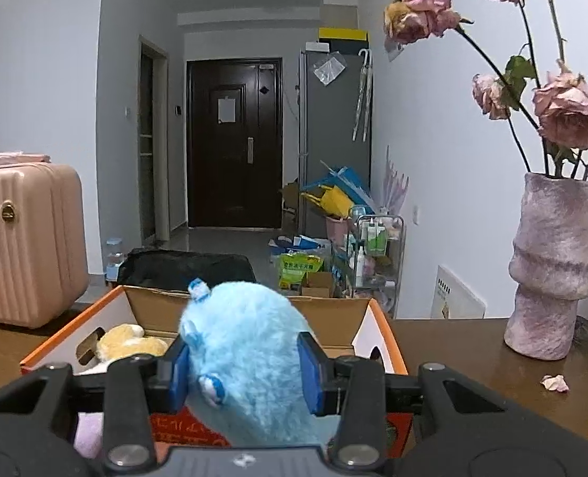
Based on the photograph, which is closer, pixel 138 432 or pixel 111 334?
pixel 138 432

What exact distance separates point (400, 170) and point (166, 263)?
4.563 ft

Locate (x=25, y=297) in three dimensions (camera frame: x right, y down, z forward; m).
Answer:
(-0.358, 0.079, 0.433)

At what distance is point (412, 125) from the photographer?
1857 mm

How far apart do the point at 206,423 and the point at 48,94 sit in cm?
306.2

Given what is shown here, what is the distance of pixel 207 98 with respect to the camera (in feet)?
14.815

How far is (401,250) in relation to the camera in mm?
1995

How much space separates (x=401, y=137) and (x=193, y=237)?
3.030 meters

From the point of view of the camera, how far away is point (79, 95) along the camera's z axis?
236.0 cm

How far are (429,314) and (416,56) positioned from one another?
1190mm

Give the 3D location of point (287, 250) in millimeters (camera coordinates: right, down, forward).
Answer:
(-50, 95, 3019)

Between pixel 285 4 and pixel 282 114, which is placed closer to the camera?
pixel 285 4

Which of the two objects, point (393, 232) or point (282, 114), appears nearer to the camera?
point (393, 232)

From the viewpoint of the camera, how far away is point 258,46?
4326 millimetres

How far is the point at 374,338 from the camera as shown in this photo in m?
0.410

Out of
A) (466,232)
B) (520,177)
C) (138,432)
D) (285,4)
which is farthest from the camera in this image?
(285,4)

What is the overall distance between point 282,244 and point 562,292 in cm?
284.8

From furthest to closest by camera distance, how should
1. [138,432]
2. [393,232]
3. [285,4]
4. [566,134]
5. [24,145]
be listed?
[285,4]
[24,145]
[393,232]
[566,134]
[138,432]

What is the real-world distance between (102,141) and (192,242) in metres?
1.823

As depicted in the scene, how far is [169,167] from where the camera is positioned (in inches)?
159.24

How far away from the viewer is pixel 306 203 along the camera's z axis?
2.976 meters

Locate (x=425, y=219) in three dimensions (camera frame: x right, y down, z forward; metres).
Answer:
(0.586, -0.086, 1.669)

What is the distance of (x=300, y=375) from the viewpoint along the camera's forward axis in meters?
0.122
